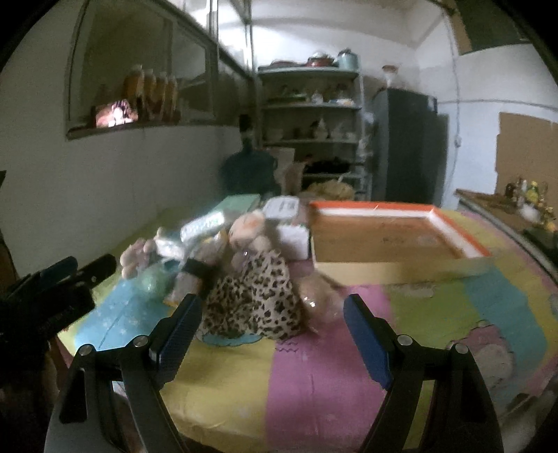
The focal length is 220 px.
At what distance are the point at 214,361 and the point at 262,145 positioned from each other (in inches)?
79.18

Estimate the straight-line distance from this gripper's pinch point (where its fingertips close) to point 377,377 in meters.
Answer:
0.078

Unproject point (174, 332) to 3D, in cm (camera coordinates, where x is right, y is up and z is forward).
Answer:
(-4.1, -3.9, 7.6)

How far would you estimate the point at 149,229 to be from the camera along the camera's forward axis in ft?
1.524

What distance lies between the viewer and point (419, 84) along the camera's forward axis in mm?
1593

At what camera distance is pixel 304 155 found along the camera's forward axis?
6.959 ft

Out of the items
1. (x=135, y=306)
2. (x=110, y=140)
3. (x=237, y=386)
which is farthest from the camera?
(x=110, y=140)

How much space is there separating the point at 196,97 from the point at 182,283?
1081mm

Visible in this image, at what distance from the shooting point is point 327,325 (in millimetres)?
194

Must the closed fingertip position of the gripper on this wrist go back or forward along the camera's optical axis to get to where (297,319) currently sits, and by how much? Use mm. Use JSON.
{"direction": "forward", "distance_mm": 52}

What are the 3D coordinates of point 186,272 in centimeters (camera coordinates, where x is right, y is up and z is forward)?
(-10.7, -4.2, 24.6)

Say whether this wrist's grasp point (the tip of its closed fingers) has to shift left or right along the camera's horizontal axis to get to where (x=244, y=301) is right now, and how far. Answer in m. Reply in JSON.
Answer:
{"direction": "left", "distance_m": 0.031}

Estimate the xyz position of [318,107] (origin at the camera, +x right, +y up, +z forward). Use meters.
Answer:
(0.453, 1.336, 1.880)

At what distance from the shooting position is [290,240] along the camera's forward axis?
0.289 meters

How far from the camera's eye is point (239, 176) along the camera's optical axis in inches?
42.27

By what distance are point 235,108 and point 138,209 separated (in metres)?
1.464

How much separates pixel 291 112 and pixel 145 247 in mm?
2152

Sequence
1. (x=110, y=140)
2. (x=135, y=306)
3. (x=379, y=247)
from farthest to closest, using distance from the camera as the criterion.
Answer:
(x=110, y=140) > (x=379, y=247) > (x=135, y=306)

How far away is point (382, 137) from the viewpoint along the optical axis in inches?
66.49

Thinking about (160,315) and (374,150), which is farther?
(374,150)

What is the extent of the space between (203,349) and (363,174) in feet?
7.213

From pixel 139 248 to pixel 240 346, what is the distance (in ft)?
0.681

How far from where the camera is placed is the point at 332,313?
204mm

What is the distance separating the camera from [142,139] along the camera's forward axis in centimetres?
46.3

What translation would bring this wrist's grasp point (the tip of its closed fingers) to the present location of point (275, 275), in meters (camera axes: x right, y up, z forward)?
(0.000, 0.001, 0.075)

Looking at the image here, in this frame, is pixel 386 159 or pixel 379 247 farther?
pixel 386 159

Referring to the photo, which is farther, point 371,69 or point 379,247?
point 371,69
